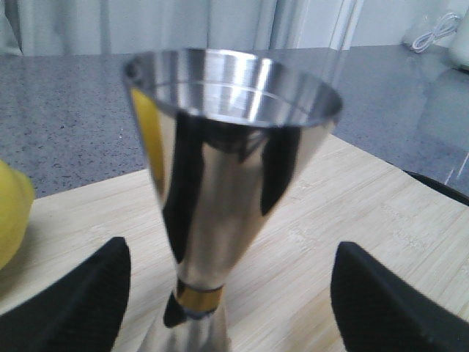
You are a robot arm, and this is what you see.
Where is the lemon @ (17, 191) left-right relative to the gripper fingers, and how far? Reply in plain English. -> Should be 8.4 cm left.
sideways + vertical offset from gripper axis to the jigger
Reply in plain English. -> You'd go 0.1 cm left and 5.7 cm up.
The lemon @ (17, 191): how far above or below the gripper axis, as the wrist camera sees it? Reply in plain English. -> 1.1 cm up in the wrist view.
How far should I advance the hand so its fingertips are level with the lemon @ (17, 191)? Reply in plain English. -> Close to 3.2 cm.
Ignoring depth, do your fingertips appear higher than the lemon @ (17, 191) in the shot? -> No.
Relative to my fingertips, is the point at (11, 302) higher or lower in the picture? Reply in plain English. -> The point at (11, 302) is lower in the picture.
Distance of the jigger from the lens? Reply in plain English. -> About 5.9 cm from the camera.
